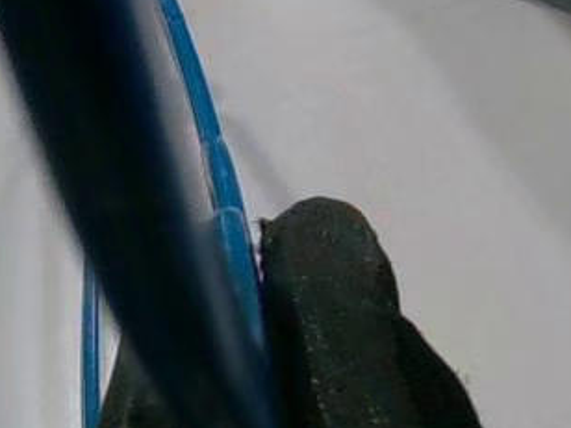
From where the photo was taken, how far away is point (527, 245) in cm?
17.9

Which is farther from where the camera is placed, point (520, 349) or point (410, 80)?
point (410, 80)

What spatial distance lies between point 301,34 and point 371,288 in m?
0.190

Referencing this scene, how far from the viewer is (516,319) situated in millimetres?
163

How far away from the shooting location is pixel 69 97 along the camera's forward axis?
0.059 m

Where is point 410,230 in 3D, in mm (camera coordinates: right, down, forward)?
(29, 4, 182)

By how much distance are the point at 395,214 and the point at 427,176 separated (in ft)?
0.055

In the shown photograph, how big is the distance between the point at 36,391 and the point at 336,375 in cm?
13.1

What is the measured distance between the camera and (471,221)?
0.184m

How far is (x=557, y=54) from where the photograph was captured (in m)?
0.222

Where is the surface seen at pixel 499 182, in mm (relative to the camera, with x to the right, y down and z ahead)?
(53, -8, 195)

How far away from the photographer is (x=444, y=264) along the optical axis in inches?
6.86

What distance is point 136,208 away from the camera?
0.210ft

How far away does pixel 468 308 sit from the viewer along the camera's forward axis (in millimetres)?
165

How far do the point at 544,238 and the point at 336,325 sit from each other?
0.124m

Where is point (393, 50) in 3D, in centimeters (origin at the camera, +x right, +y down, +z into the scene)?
(3.4, -5.2, 24.0)

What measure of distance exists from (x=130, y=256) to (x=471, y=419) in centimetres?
3.2

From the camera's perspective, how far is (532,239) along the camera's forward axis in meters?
0.180
